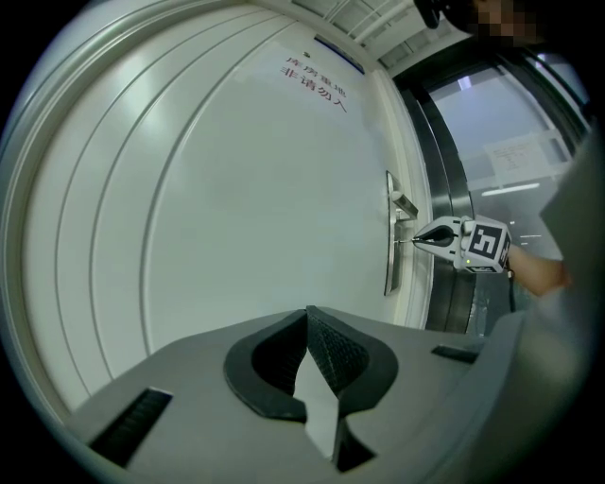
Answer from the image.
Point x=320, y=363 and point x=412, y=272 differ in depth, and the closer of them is point x=320, y=363.
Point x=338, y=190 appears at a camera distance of 0.244m.
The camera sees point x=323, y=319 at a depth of 0.087m.
